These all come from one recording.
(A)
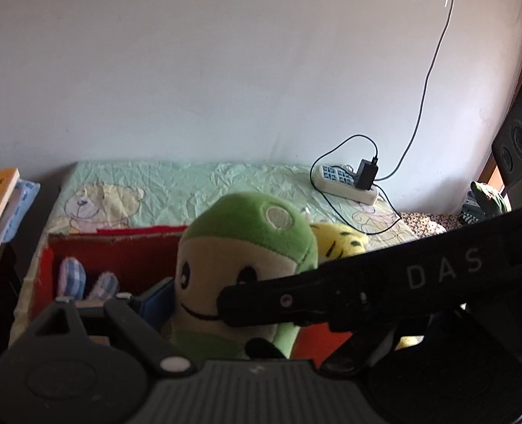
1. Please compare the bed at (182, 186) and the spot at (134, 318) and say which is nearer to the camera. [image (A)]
The spot at (134, 318).
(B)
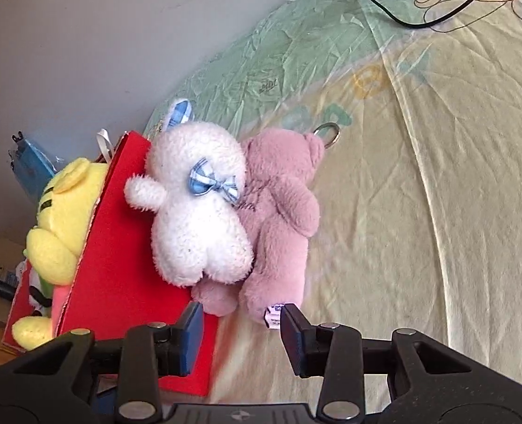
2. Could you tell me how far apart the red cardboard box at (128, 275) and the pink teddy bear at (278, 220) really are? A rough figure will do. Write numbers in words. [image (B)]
Eleven centimetres.
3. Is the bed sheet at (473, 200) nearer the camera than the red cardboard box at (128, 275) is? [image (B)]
Yep.
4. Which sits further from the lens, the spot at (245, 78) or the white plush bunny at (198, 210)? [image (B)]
The spot at (245, 78).
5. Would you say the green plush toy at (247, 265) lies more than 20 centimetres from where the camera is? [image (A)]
Nope.
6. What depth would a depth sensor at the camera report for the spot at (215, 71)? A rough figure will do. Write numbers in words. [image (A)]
Fifty-four centimetres.
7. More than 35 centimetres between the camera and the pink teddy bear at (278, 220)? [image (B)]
Nope.
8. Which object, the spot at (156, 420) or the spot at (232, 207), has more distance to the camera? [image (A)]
The spot at (232, 207).
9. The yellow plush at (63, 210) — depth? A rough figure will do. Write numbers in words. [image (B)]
Twenty-two centimetres.
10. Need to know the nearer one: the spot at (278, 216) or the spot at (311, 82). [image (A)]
The spot at (278, 216).
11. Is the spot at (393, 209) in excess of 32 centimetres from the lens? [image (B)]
Nope.
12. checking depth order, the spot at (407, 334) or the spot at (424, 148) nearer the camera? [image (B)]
The spot at (407, 334).
